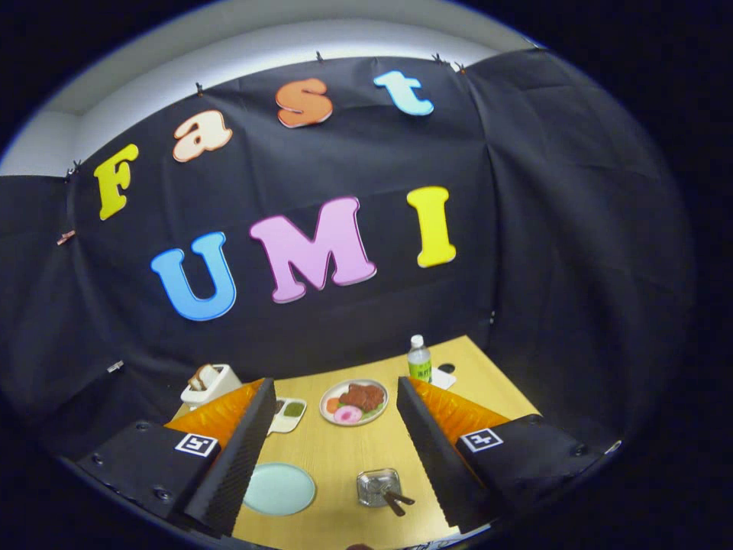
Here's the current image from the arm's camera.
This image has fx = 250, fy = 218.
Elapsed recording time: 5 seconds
**What's the camera's distance to the wooden table at x=331, y=451? (Unit: cm)**
44.1 cm

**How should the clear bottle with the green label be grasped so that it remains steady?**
Gently, around its body, keeping it upright.

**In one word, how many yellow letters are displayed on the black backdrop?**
Two

**Less than 93 cm between the lens and the point at x=290, y=186?**
yes

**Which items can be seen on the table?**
The table holds a bottle, a plate of food, an empty light-blue plate, a small square metal dish with utensils, a sauce tray and a white toaster-like object with bread.

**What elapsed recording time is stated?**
5 seconds

**Give the 3D distance separating the wooden table at x=331, y=451 and the spot at x=444, y=376. (Unit: cm)**
37.5 cm

